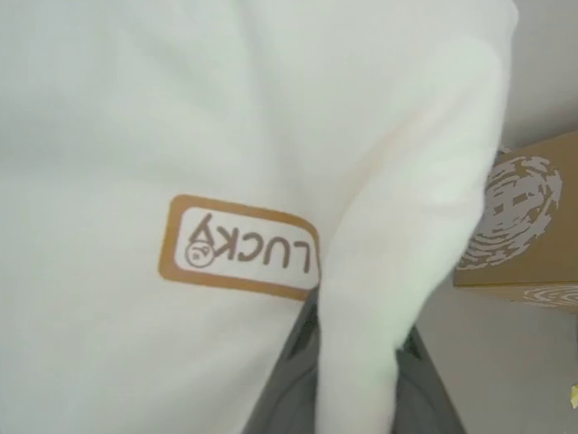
From the camera, how far is the surface at [542, 360]?
roughly 865 mm
How far away from the viewer does the surface at [545, 316] sit?
roughly 908 mm
Which is farther away in this picture, the surface at [550, 21] or the surface at [536, 125]?
the surface at [536, 125]
The surface at [560, 370] further away than the surface at [455, 298]? Return a boolean.
true
How far is the surface at [495, 301] from where the picture was taken?
roughly 824 mm
